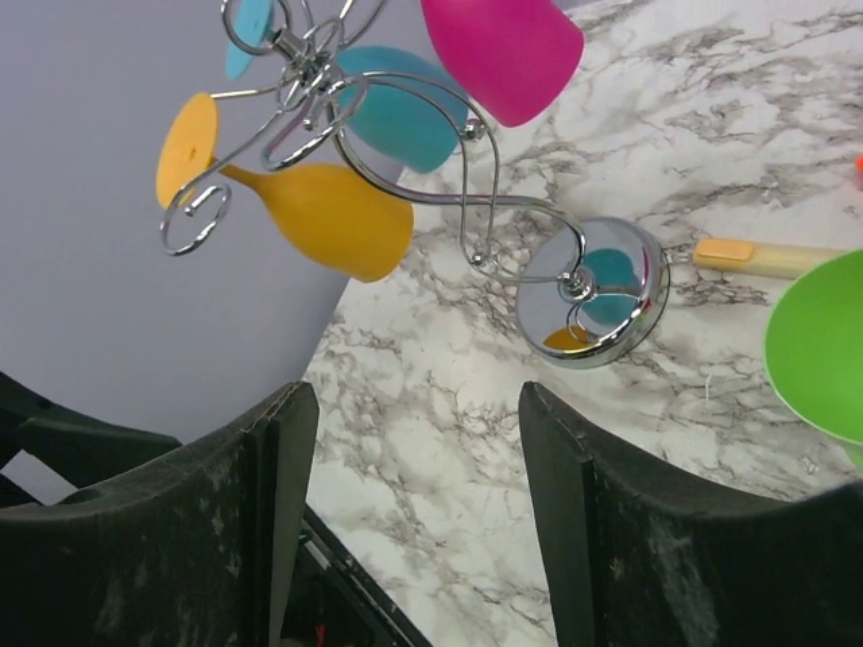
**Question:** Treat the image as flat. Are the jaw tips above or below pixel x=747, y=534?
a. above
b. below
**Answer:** a

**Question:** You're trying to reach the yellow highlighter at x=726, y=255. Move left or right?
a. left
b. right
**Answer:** b

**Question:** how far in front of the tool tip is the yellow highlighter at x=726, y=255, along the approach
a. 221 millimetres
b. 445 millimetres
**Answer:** a

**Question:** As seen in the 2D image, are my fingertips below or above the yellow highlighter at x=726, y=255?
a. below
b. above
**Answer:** a

